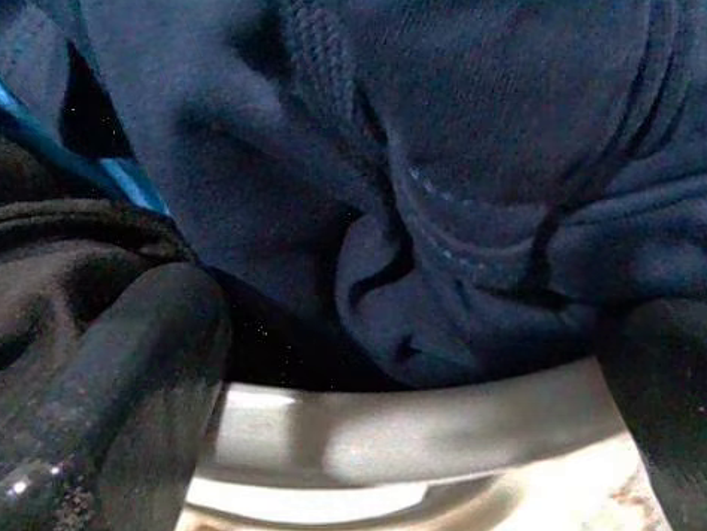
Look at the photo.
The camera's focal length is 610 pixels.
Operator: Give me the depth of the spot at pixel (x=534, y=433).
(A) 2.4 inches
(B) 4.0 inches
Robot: B
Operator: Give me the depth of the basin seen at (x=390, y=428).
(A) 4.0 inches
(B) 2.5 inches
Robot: A
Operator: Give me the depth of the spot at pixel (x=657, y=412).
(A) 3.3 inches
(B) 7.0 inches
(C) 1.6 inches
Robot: A
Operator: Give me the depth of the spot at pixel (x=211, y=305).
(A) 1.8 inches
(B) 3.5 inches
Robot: B
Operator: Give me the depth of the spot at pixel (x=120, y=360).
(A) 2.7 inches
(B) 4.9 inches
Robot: A
